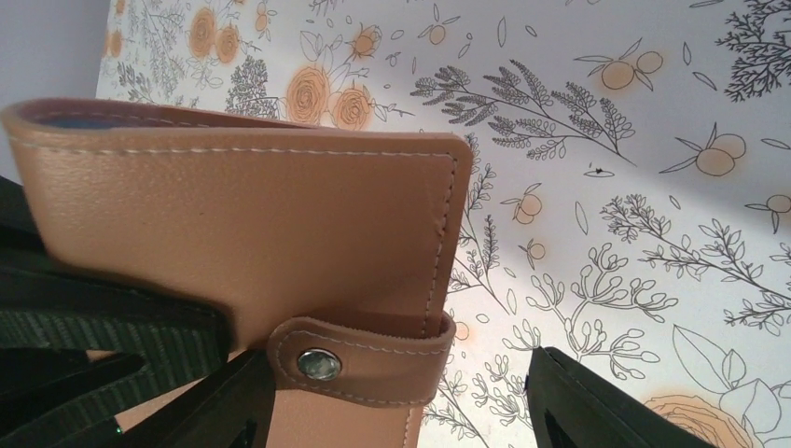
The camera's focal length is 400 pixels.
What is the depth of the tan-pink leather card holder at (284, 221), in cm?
7.4
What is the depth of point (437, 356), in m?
0.08
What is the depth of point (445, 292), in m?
0.08
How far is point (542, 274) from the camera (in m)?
0.17
